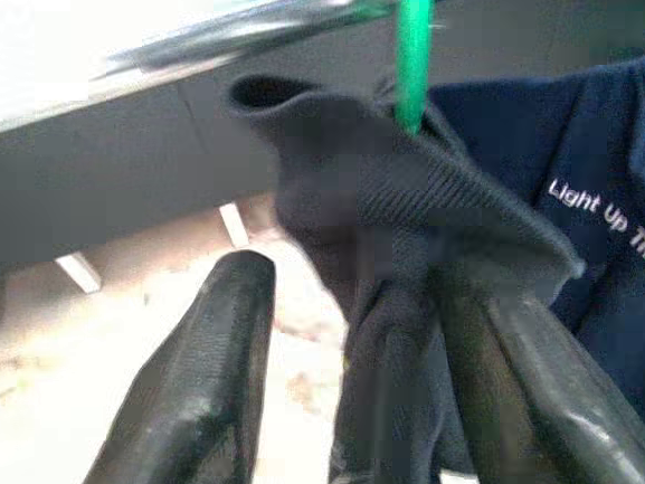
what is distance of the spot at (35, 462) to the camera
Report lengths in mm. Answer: The distance between the lens and the spot at (35, 462) is 833 mm.
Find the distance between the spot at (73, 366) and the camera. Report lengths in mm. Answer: The spot at (73, 366) lies at roughly 952 mm from the camera.
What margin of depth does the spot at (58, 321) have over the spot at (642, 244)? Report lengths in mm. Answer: In this image, the spot at (58, 321) is behind the spot at (642, 244) by roughly 777 mm.
